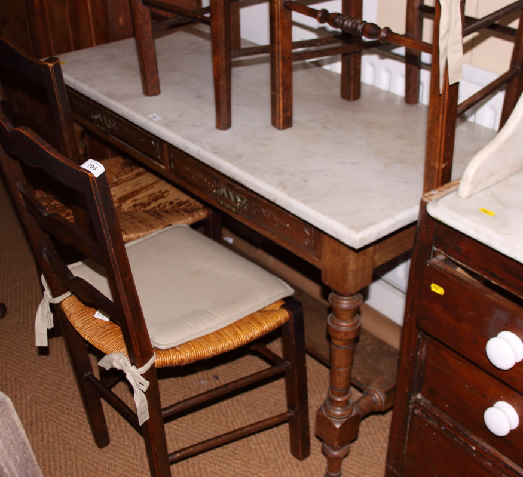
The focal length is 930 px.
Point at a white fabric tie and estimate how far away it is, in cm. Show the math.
Position in the image: (132, 379)
Edges: (116, 353), (148, 418)
Size in pixels = √((148 − 116)² + (418 − 353)²) = 72 px
Real size ≈ 13.9 cm
Distance from the camera = focal length × real size ÷ size in pixels = 930 × 13.9 ÷ 72 = 179.5 cm
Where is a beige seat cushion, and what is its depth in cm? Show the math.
Position in the image: (189, 284)
Edges: (71, 270), (290, 295)
Size in pixels = √((290 − 71)² + (295 − 270)²) = 220 px
Real size ≈ 46.0 cm
Distance from the camera = focal length × real size ÷ size in pixels = 930 × 46.0 ÷ 220 = 194.5 cm
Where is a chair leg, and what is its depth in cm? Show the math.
Position in the image: (296, 379)
Edges: (291, 298), (300, 459)
Size in pixels = √((300 − 291)² + (459 − 298)²) = 161 px
Real size ≈ 35.4 cm
Distance from the camera = focal length × real size ÷ size in pixels = 930 × 35.4 ÷ 161 = 204.5 cm
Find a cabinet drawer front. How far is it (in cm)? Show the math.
Position in the image: (241, 200)
Edges: (170, 158), (313, 243)
Size in pixels = √((313 − 170)² + (243 − 158)²) = 166 px
Real size ≈ 35.1 cm
Distance from the camera = focal length × real size ÷ size in pixels = 930 × 35.1 ÷ 166 = 196.6 cm
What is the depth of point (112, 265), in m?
1.636
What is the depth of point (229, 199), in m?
1.994
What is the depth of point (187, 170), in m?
2.090
